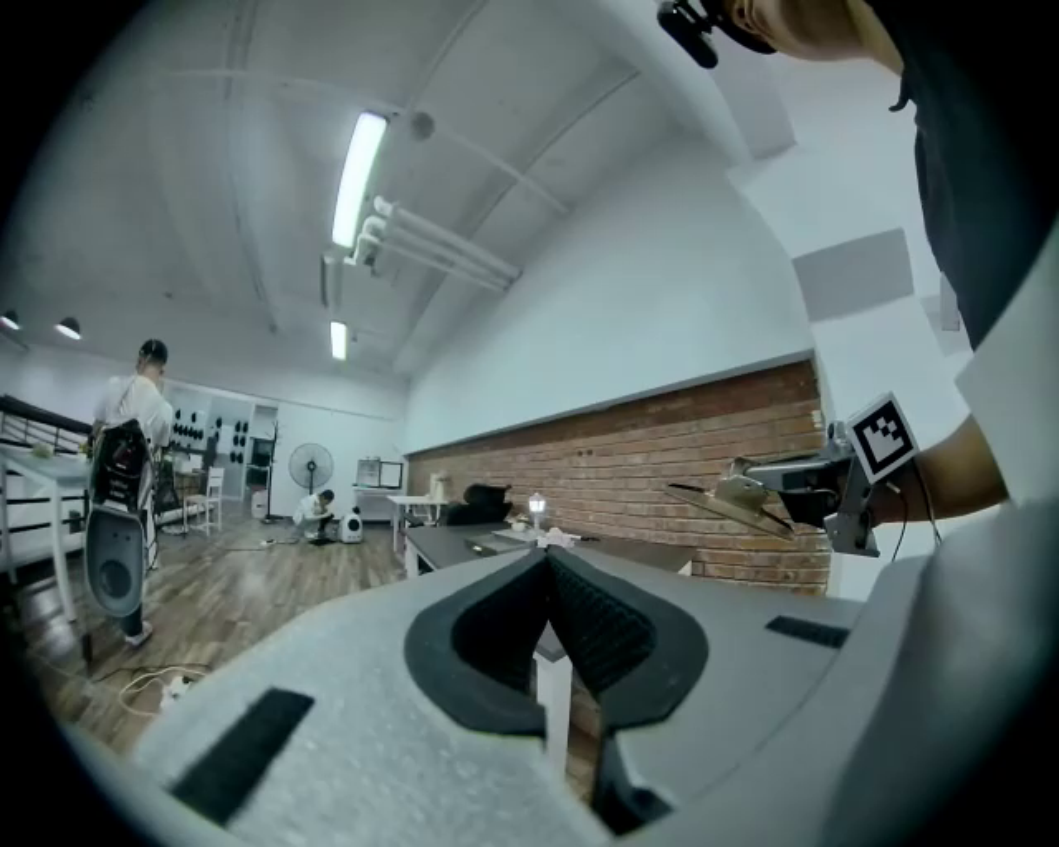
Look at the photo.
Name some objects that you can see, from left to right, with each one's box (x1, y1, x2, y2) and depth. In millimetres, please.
1. standing electric fan: [288, 443, 334, 495]; 3460 mm
2. fluorescent ceiling light: [331, 321, 347, 361]; 2710 mm
3. white table: [352, 485, 404, 523]; 4101 mm
4. white table: [387, 495, 447, 554]; 2419 mm
5. crumpled white tissue: [536, 526, 581, 549]; 914 mm

